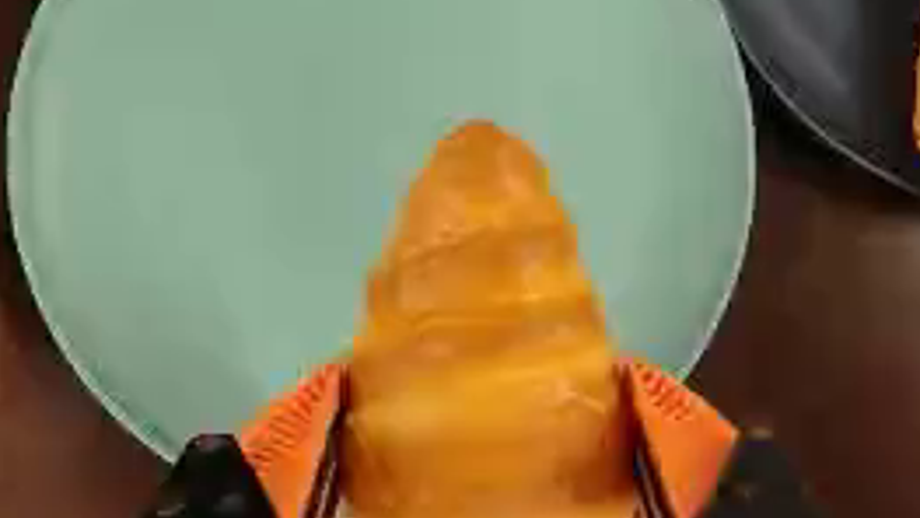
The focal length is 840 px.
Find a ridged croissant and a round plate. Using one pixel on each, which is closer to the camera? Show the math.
Ridged croissant: pixel (491, 470), depth ≈ 16.7 cm
Round plate: pixel (222, 117), depth ≈ 29.5 cm
Depths: 16.7 < 29.5
Closer: ridged croissant
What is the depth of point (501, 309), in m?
0.172
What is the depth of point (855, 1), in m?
0.325
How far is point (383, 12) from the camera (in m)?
0.303
